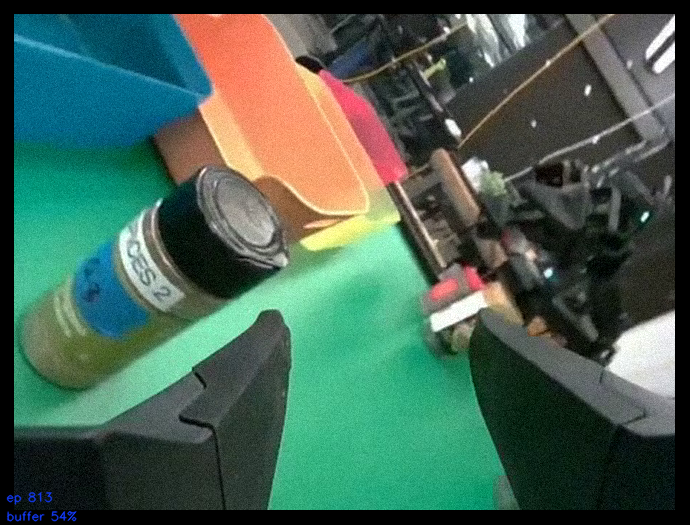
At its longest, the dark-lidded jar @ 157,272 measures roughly 116 mm.
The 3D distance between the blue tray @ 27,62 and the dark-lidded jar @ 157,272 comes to 113 mm.
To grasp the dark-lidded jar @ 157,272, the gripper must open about 42 mm.
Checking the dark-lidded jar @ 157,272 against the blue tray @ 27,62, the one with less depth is the dark-lidded jar.
